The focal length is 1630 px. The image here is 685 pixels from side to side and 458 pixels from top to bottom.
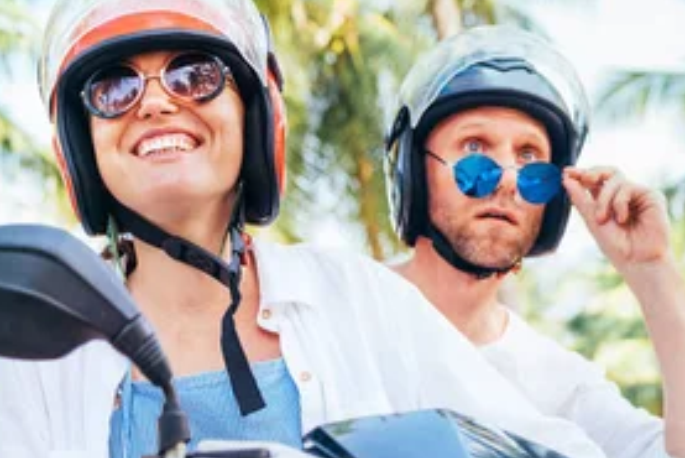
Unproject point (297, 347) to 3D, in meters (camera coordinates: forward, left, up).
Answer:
(2.35, 0.06, -0.17)

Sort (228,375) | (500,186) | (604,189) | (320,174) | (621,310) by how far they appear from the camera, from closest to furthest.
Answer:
(228,375), (604,189), (500,186), (320,174), (621,310)

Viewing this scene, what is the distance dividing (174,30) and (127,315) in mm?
762

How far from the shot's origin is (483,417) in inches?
85.8

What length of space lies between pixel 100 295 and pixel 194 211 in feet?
2.96

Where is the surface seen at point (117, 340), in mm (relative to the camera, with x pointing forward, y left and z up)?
(1552, 216, -107)

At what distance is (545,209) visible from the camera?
410 centimetres

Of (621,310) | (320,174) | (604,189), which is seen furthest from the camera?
(621,310)

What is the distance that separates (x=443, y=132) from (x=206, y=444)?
2596 millimetres

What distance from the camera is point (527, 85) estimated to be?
3.92 meters

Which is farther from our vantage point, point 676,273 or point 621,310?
point 621,310

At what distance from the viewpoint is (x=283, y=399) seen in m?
2.28

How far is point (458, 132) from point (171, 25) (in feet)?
6.11

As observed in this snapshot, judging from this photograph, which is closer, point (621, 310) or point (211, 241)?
point (211, 241)

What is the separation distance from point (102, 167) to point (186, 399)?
1.19ft

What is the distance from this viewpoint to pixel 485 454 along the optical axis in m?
1.51

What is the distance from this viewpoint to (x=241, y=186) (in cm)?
256

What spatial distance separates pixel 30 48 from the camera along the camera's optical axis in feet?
60.0

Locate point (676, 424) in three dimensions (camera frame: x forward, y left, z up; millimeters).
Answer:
(3443, -699, -410)

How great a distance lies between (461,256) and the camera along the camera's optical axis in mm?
4040

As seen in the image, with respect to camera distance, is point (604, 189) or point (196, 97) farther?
point (604, 189)

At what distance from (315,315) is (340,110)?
57.6 ft

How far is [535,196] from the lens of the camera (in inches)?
131
